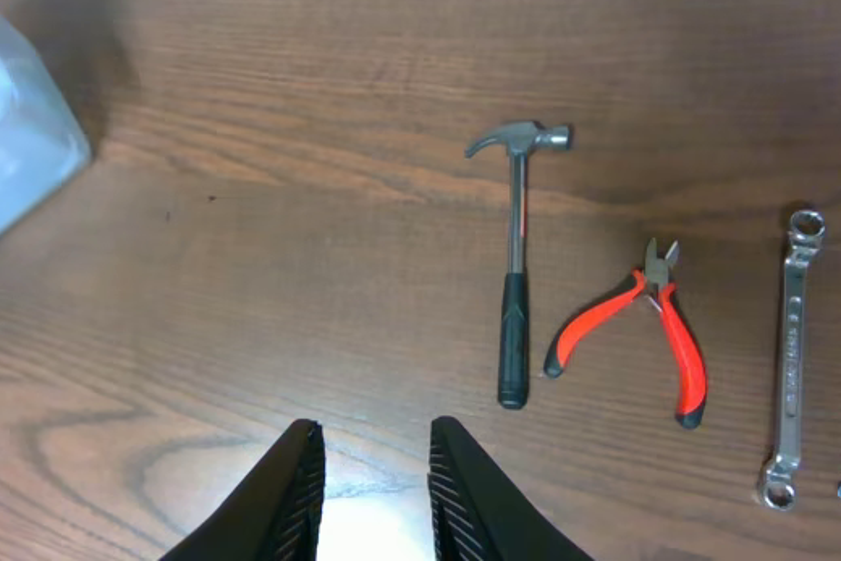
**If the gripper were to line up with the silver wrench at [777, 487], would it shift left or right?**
Right, judging by the image.

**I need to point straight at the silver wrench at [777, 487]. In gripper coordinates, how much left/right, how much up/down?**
Shift 21.8 cm right and 15.1 cm down.

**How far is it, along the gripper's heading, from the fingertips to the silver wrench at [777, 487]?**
About 13.4 cm.

